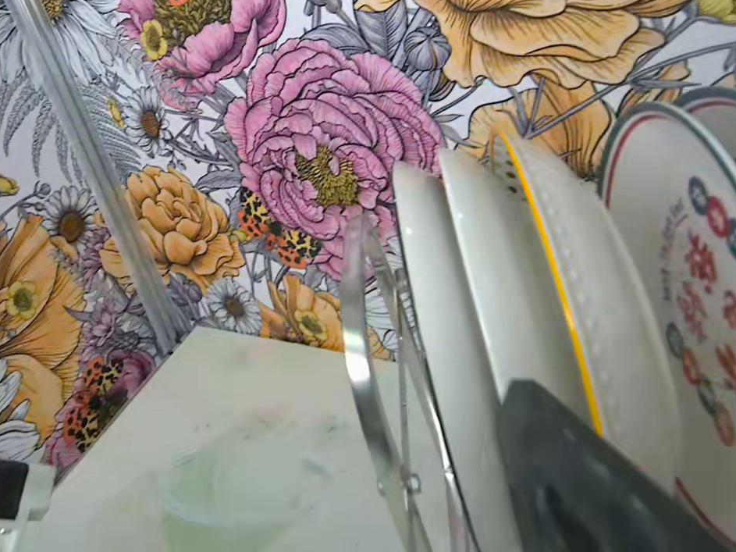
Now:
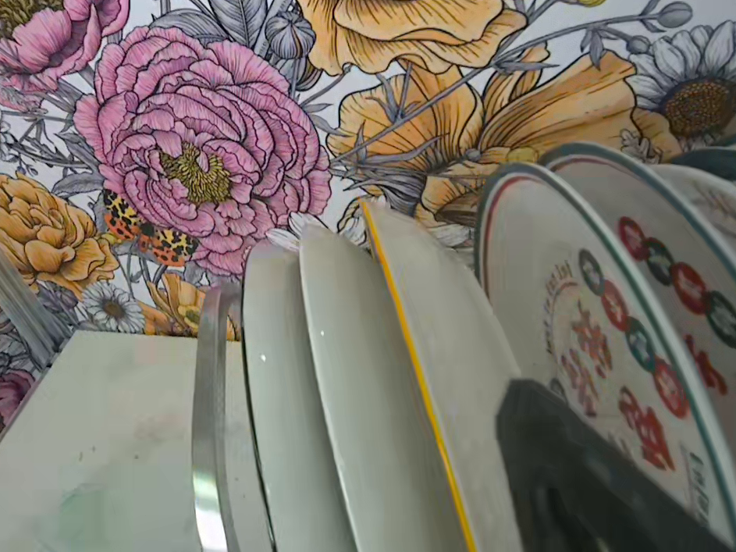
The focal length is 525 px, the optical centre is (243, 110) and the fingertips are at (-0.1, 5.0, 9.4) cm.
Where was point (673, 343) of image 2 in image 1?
out of view
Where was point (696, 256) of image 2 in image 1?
out of view
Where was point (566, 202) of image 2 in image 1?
[688, 131]
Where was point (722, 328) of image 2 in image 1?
out of view
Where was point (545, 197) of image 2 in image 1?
[669, 131]
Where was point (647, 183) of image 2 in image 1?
out of view
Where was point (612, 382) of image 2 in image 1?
[717, 293]
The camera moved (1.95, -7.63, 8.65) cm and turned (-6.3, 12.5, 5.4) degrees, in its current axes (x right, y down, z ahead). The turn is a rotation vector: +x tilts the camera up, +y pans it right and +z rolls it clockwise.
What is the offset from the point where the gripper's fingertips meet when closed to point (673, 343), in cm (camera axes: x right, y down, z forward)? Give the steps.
In image 1: out of view, so can't triangulate
Depth by eye: about 16.9 cm
Right of the camera: about 13.9 cm
Down from the camera: about 7.0 cm
From the fingertips = (right, down, depth) - fingertips = (13.9, 7.0, 16.9) - (-0.1, 5.0, 9.4) = (14.0, 2.0, 7.5) cm
If I closed now, would that point be between the fingertips? no
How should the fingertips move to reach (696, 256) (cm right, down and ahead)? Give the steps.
In image 1: out of view, so can't triangulate
Depth by eye: about 18.2 cm
Right of the camera: about 15.8 cm
Down from the camera: about 4.7 cm
From the fingertips = (right, down, depth) - fingertips = (15.8, 4.7, 18.2) - (-0.1, 5.0, 9.4) = (15.9, -0.3, 8.8) cm
If I closed now, would that point be between the fingertips? no
